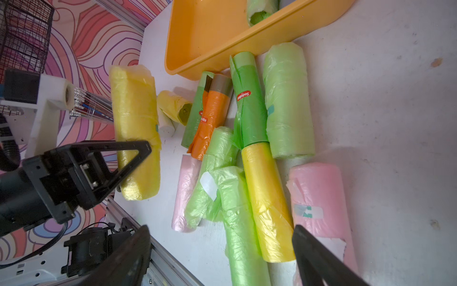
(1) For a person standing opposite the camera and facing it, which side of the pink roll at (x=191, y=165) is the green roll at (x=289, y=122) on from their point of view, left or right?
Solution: left
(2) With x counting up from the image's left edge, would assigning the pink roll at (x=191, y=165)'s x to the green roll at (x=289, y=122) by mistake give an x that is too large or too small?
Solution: too small
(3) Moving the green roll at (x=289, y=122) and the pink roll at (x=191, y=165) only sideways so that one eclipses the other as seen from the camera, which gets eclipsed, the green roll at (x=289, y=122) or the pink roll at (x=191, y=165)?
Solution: the pink roll
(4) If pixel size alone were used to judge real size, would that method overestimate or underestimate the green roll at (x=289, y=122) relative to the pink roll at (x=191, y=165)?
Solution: overestimate
